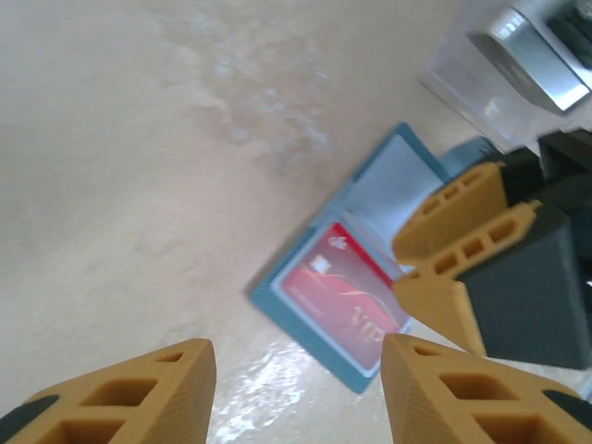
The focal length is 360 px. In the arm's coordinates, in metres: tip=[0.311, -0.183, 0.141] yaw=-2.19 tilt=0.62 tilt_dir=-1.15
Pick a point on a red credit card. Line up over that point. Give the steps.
Red credit card: pixel (336, 282)
Going straight down, the gripper lands at: (223, 291)
Gap right in the image: about 0.071 m
Gap up in the image: about 0.004 m
Image right, in the arm's axes = (cos(yaw), sin(yaw)) = (cos(-2.19), sin(-2.19)) = (-0.580, -0.814)
Image up, in the arm's axes = (-sin(yaw), cos(yaw)) = (0.814, -0.580)
Move = gap right * image right + gap up * image up = 0.071 * (-0.580, -0.814) + 0.004 * (0.814, -0.580) = (-0.038, -0.060) m
Goal = tip + move = (0.311, -0.183) + (-0.038, -0.060) = (0.273, -0.243) m
Distance to move = sqrt((-0.038)^2 + (-0.060)^2) = 0.071 m
Already lined up (within 0.02 m)? 0.071 >= 0.02, so no
